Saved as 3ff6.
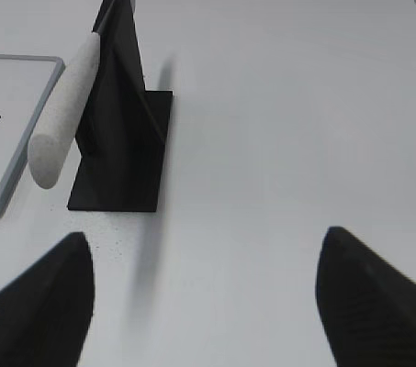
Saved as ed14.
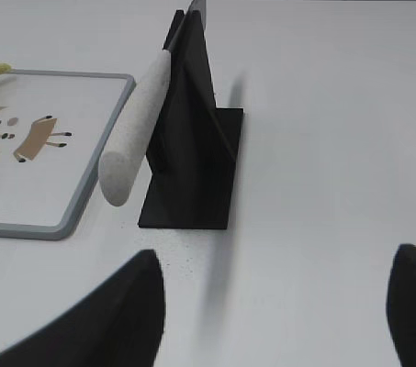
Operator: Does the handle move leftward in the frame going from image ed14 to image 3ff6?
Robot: Yes.
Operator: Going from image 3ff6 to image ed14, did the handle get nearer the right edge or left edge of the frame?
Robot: Right edge.
